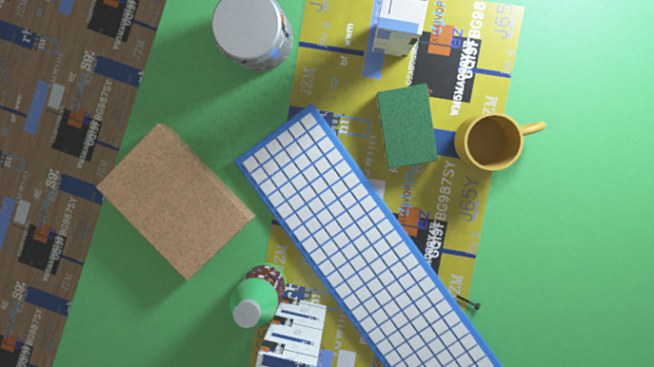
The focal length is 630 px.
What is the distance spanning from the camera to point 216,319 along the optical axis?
2.868 feet

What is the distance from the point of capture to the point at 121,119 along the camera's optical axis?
157.8 cm

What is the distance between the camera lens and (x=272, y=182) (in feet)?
2.756

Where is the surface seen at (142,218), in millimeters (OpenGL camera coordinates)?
(-243, -46, -823)

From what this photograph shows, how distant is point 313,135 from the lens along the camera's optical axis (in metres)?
0.830

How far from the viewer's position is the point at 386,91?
0.798 meters

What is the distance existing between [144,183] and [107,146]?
2.735 ft

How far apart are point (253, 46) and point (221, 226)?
0.239 meters

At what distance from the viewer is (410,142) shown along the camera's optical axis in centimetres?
80.1

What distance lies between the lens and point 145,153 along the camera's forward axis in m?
0.817

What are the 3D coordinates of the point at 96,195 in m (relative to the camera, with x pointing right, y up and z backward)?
(-0.588, -0.030, -1.596)

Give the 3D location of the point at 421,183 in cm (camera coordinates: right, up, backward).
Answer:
(12.5, -0.1, -84.6)

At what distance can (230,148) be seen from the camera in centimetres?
85.4

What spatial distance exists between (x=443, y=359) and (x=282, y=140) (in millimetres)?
363

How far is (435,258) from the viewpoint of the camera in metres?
0.852

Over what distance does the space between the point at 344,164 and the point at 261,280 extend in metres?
0.189
